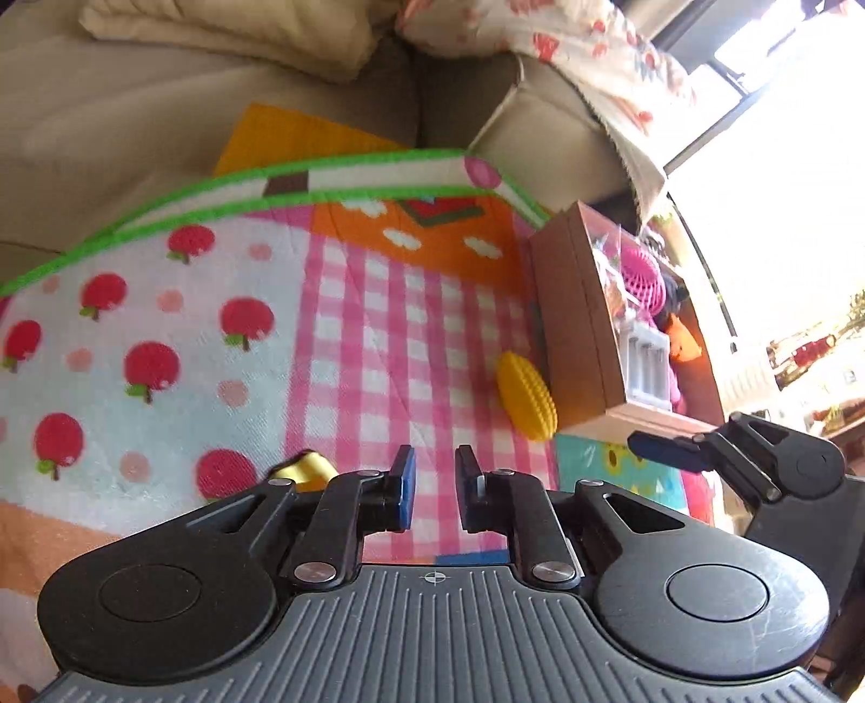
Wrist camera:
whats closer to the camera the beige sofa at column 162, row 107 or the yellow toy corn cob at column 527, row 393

yellow toy corn cob

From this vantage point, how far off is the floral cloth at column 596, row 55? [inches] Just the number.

13.4

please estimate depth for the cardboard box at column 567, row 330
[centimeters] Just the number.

30.9

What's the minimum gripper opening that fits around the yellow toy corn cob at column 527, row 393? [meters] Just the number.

0.033

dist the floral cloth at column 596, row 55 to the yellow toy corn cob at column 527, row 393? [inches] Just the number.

15.8

